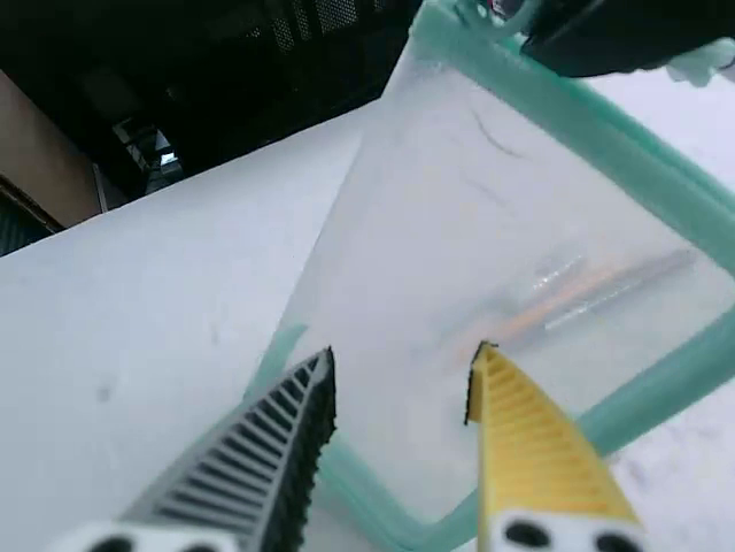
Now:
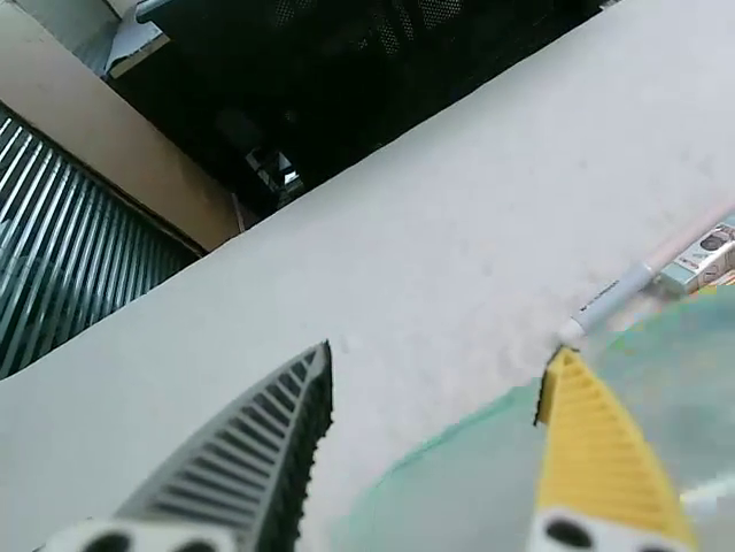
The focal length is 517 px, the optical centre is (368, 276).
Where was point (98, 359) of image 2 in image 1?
out of view
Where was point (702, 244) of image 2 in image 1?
[535, 273]
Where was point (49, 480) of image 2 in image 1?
out of view
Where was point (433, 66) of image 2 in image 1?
[325, 71]
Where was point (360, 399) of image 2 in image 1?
[224, 391]
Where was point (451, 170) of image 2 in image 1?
[334, 176]
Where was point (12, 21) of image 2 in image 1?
out of view
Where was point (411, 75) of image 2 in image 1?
[303, 76]
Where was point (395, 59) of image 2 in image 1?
[288, 57]
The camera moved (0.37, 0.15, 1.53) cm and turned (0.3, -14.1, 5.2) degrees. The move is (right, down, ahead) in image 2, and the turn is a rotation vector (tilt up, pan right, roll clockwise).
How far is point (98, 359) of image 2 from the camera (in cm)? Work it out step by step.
Match in image 1: out of view, so can't triangulate
Depth ≈ 53.5 cm
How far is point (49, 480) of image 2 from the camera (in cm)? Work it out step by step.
Match in image 1: out of view, so can't triangulate
Depth ≈ 44.2 cm
